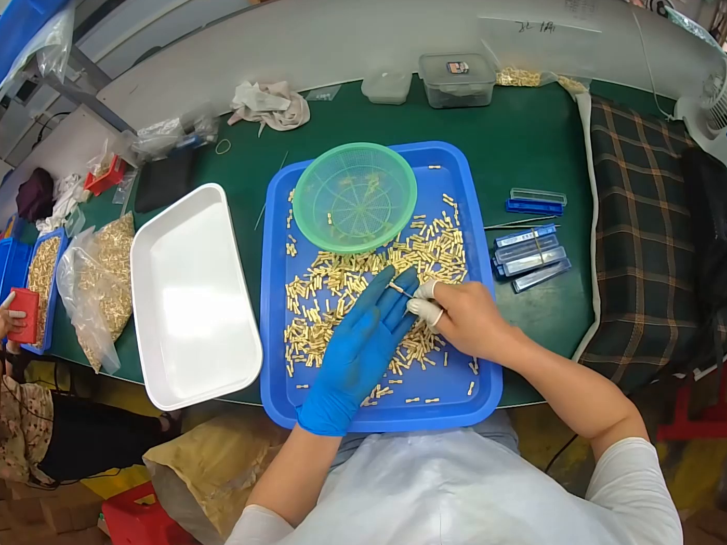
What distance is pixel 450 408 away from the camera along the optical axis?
364 millimetres

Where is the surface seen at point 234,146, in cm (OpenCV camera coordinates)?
(-25.4, -25.4, 56.8)

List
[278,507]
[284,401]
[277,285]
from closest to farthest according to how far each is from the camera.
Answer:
[278,507] < [284,401] < [277,285]

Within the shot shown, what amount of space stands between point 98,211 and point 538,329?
1.048 metres

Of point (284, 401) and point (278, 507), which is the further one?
point (284, 401)

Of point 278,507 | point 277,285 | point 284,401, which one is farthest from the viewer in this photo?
point 277,285

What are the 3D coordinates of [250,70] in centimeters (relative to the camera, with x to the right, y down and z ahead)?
(-21.9, -40.7, 51.7)

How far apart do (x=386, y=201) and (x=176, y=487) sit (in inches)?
41.10

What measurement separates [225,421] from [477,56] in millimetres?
1130

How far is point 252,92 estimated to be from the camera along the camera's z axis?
1.669ft

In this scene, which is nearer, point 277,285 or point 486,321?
point 486,321

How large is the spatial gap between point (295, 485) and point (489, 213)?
0.445 meters

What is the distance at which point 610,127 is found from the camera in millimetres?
364

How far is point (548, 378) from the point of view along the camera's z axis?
0.982ft

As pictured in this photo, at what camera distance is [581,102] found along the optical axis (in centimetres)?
38.9

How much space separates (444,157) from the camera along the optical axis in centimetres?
45.0

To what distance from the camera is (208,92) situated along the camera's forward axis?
1.714ft

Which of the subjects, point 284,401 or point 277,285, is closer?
point 284,401

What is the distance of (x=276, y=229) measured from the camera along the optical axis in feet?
1.505

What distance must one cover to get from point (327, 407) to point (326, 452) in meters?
0.063

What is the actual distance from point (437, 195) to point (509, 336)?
0.231 m

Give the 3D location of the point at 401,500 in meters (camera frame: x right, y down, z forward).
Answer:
(0.036, 0.197, 0.224)

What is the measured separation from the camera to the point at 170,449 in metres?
0.653
